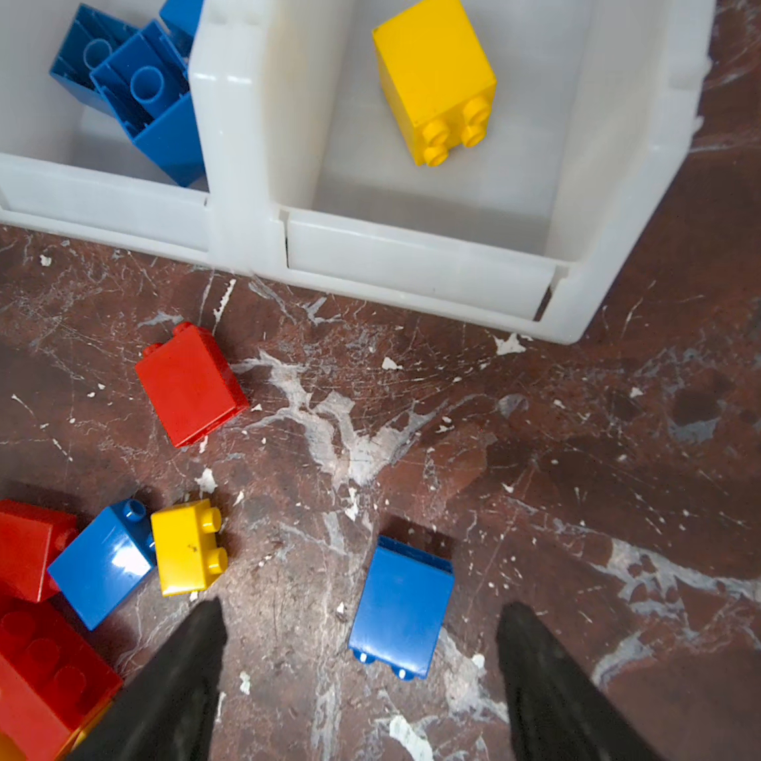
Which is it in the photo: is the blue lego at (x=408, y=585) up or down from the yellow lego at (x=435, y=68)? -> Down.
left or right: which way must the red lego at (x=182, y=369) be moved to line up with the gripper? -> Right.
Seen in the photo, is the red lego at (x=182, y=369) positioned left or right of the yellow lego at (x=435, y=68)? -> Left.
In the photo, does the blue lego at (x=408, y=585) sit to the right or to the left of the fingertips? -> Right.
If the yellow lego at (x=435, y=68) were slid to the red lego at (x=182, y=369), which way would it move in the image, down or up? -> Down.
